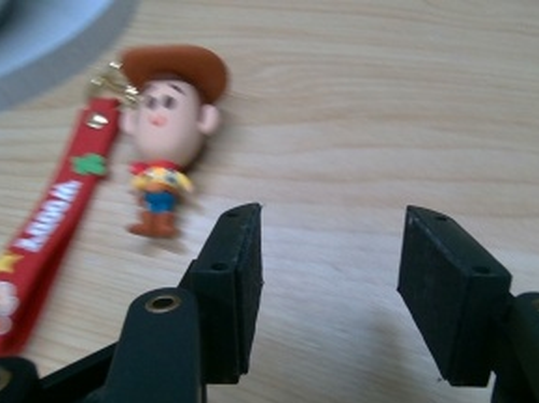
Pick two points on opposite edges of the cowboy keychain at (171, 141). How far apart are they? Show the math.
True size ≈ 6.7 cm
Opposite edges: (169, 236), (175, 46)
Apparent size = √((175 − 169)² + (236 − 46)²) = 190 px
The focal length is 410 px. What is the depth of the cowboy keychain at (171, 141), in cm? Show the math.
Depth = focal length × true size / apparent size = 410 × 6.7 / 190 = 14.5 cm
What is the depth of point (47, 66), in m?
0.180
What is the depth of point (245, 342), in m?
0.077
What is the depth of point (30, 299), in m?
0.128
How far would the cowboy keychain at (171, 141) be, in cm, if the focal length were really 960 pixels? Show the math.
Depth = focal length × true size / apparent size = 960 × 6.7 / 190 = 33.9 cm
